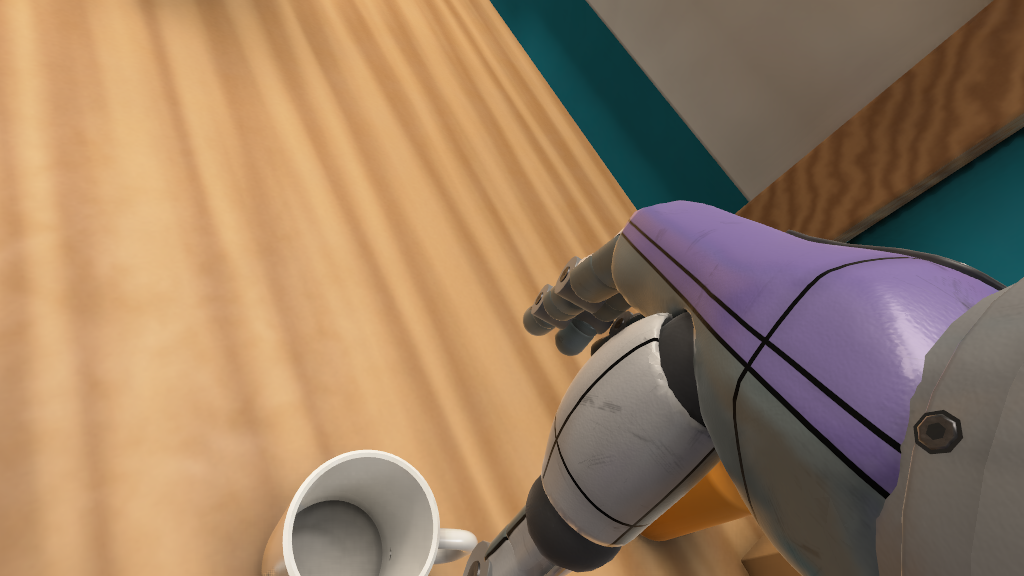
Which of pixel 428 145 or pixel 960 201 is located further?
pixel 960 201

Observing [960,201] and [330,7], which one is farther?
[960,201]

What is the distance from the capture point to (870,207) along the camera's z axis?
0.83 metres

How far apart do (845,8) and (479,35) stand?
67.4cm

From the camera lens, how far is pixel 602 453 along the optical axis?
0.297 ft

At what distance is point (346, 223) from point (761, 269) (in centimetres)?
45.0

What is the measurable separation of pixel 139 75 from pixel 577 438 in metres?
0.55

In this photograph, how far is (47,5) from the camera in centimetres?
44.8

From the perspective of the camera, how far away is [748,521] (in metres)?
0.52

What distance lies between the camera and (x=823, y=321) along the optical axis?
62 millimetres

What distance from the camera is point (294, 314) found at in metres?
0.40

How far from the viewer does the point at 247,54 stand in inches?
21.28

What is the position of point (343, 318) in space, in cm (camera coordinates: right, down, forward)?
(-14.2, 2.6, 41.8)

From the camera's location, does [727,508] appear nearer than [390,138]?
Yes

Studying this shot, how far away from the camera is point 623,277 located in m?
0.12

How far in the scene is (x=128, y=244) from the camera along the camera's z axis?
365 mm

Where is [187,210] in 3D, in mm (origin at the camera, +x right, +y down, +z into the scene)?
(-263, -63, 403)

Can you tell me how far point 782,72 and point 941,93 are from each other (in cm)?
31.4

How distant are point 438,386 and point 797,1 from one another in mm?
1041

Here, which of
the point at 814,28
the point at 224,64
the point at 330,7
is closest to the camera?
the point at 224,64

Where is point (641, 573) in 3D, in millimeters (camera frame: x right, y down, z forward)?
(110, 242, 422)

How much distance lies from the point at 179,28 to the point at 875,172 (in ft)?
3.25

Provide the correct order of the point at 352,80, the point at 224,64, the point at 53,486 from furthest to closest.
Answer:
1. the point at 352,80
2. the point at 224,64
3. the point at 53,486
